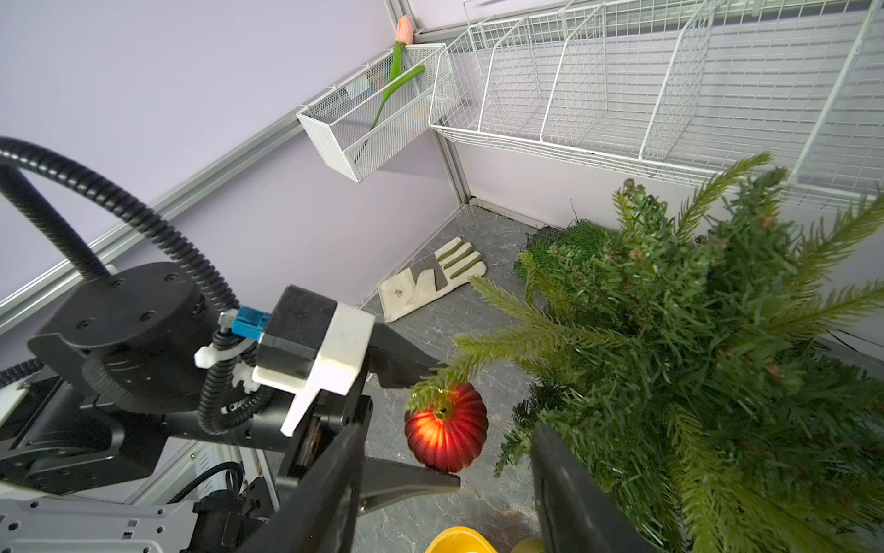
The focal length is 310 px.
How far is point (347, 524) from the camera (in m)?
0.084
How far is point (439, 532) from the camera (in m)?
0.428
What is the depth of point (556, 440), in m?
0.088
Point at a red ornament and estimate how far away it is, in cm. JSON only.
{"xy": [446, 432], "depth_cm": 17.9}
